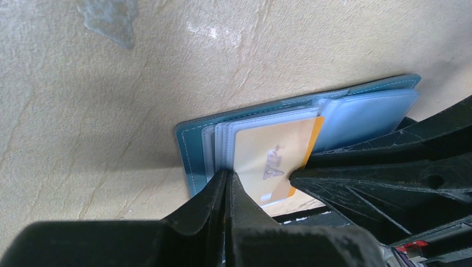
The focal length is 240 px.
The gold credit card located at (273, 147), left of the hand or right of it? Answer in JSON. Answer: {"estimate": "right"}
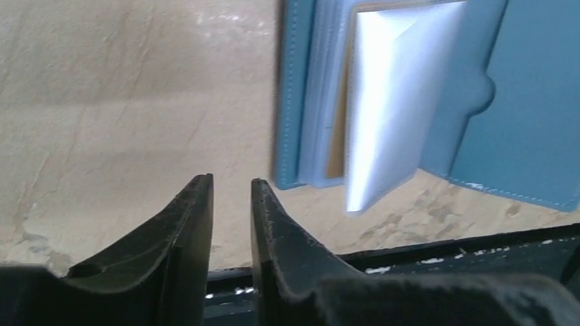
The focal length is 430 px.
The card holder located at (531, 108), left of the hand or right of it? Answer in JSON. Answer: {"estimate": "right"}
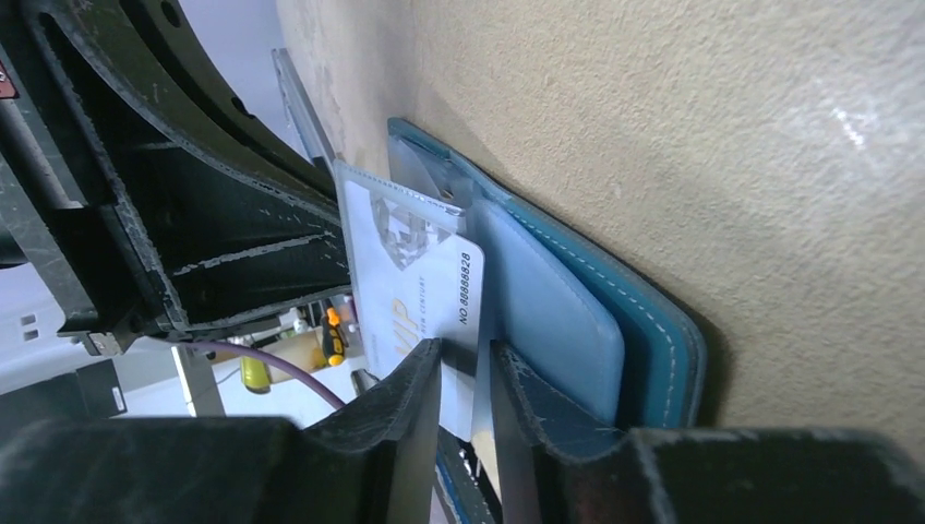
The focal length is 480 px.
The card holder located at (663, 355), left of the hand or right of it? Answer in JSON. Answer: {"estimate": "right"}
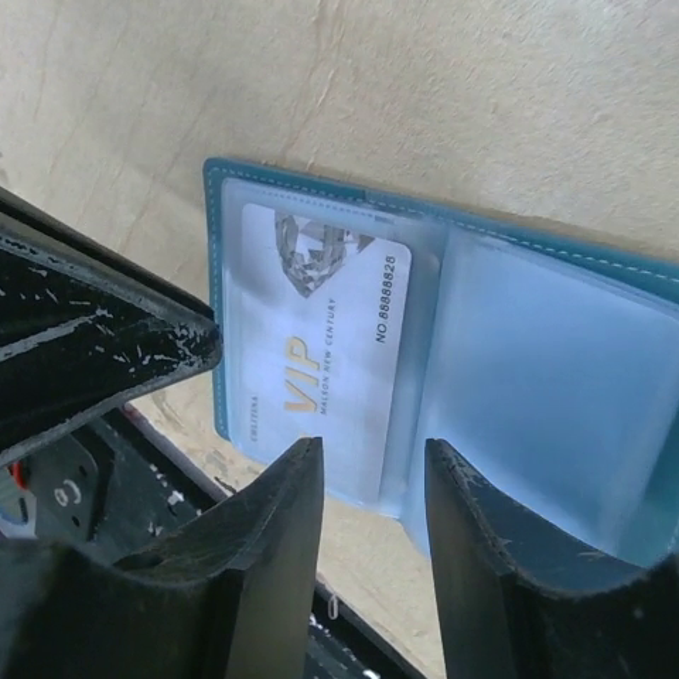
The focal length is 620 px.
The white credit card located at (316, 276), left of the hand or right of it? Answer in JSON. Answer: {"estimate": "left"}
